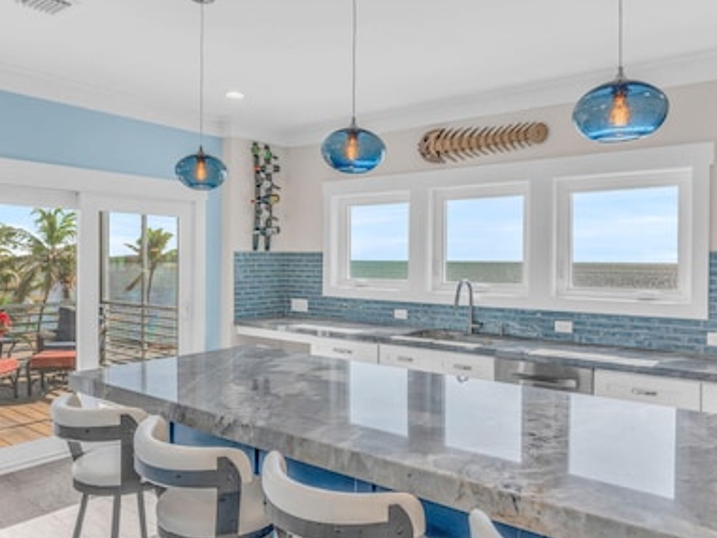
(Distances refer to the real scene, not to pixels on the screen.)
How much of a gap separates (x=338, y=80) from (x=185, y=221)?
5.92ft

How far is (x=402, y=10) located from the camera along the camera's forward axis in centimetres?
293

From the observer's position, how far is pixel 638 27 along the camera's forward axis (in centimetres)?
309

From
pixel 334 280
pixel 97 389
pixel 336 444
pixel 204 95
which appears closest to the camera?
pixel 336 444

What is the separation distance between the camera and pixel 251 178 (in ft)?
17.5

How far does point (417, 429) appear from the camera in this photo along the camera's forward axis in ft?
5.72

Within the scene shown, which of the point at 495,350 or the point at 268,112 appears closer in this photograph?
the point at 495,350

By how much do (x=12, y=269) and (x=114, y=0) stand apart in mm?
2056

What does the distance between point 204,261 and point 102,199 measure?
96 cm

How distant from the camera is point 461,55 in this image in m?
3.56

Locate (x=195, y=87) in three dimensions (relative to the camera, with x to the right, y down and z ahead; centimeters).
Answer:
(-115, -128, 424)

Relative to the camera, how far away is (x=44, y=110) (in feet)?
13.3

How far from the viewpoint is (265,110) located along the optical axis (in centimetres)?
482

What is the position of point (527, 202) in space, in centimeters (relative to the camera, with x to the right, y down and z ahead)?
(121, -47, 428)

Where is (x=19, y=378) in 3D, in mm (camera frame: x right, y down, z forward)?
(-2296, 742, 4079)

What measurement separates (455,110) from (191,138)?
7.06ft

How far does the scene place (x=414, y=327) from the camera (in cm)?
480

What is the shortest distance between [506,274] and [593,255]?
2.17 feet

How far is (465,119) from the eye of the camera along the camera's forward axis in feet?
14.7

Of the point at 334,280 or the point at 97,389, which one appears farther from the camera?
the point at 334,280

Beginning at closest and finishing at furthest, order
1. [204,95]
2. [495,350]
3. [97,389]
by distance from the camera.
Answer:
[97,389] → [495,350] → [204,95]

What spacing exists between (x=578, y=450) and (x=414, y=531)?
1.60 ft

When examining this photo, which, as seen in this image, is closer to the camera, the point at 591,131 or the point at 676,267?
the point at 591,131
